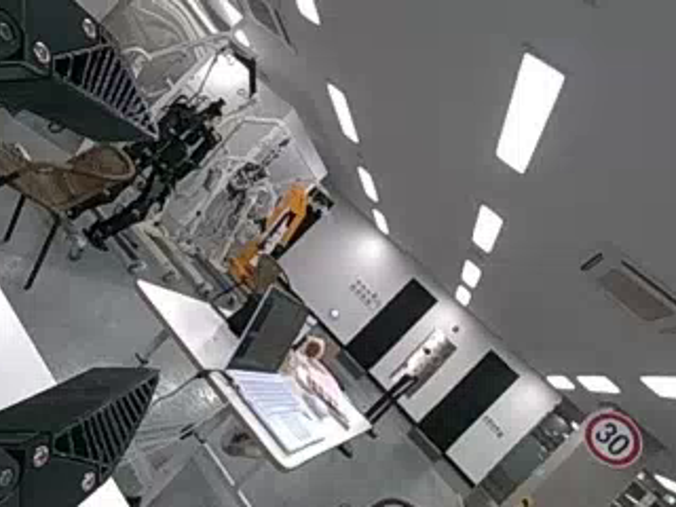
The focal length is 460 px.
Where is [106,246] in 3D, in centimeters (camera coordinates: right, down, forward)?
(-173.7, -5.7, 336.4)

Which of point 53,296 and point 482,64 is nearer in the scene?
point 53,296

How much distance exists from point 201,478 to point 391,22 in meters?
3.267

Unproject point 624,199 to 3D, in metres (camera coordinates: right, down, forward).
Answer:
(1.860, -0.353, 3.040)

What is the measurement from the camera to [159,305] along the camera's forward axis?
112.8cm

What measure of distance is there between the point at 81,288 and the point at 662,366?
16.461 ft

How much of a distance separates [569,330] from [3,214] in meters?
5.765

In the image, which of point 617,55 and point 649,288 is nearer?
point 617,55

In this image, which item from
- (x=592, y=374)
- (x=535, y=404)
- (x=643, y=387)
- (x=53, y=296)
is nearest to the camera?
(x=53, y=296)

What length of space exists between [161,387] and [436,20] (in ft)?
9.406

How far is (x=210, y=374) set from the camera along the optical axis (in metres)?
1.009

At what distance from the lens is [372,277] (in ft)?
28.029

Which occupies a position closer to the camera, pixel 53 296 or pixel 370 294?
pixel 53 296

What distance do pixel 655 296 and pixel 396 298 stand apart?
5.158 m

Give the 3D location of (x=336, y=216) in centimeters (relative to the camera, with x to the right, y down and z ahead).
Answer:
(-2.8, -70.0, 866.3)

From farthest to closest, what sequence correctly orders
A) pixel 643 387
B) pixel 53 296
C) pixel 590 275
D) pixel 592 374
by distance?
pixel 592 374
pixel 643 387
pixel 590 275
pixel 53 296

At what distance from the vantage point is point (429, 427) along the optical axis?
26.912 ft

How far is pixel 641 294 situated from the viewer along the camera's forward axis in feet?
12.189

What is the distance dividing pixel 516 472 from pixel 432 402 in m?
1.794

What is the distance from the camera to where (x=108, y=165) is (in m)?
2.085

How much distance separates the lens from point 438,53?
3347 millimetres

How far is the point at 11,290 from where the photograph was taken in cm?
197.9

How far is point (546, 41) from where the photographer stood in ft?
8.261
